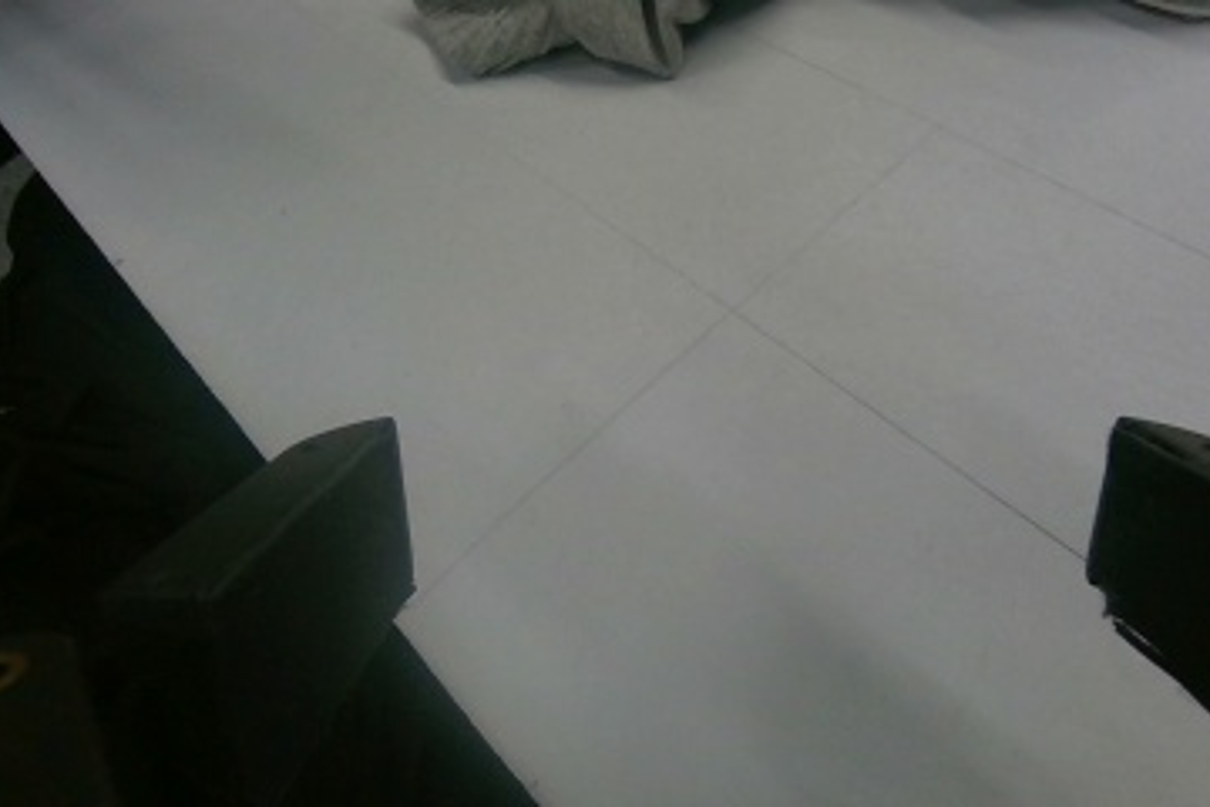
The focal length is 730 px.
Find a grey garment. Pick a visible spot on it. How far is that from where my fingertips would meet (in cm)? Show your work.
Where the fingertips would meet: pixel (738, 445), depth: about 11.2 cm
Grey garment: pixel (492, 35), depth: about 24.1 cm
Ahead = object depth - fingertip depth = 24.1 - 11.2 = 12.9 cm
Right of the fingertips: about -7.1 cm
Down from the fingertips: about -12.8 cm
Distance = sqrt(ahead^2 + right^2 + down^2) = sqrt(12.9^2 + (-7.1)^2 + (-12.8)^2) = 19.5 cm
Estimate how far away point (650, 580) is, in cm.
15.8
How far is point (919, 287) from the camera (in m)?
0.191
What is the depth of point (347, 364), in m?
0.195
